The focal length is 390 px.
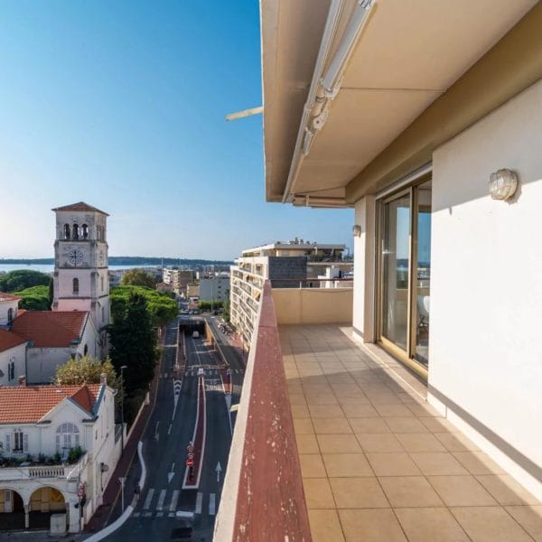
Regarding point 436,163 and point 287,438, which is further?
point 436,163

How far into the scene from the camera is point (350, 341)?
5691mm

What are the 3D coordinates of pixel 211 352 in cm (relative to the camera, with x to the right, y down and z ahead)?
(-588, 812, 3869)

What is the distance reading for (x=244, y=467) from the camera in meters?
0.83

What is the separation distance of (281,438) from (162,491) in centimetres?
1676

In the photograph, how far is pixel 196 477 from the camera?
1579 cm

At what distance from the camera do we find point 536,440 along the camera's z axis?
2037mm

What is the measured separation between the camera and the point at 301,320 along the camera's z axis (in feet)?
24.3

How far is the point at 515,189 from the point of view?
84.3 inches

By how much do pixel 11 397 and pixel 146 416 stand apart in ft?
27.5

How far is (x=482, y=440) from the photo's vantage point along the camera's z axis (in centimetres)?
253

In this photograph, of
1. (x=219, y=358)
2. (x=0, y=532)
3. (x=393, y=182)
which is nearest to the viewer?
(x=393, y=182)

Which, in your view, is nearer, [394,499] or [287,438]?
[287,438]

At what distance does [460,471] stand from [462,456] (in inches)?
7.0

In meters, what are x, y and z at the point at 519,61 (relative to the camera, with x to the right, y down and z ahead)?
(1.24, -1.05, 1.95)

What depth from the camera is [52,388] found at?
1554cm

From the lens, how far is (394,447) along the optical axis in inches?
102

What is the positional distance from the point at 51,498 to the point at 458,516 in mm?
17099

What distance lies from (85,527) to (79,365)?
7694mm

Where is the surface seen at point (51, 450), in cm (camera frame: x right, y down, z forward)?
(-812, 662, 1437)

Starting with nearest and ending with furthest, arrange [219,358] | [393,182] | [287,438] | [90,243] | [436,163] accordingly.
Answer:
1. [287,438]
2. [436,163]
3. [393,182]
4. [90,243]
5. [219,358]

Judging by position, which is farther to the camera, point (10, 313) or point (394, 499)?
point (10, 313)

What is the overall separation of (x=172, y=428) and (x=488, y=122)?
2104cm
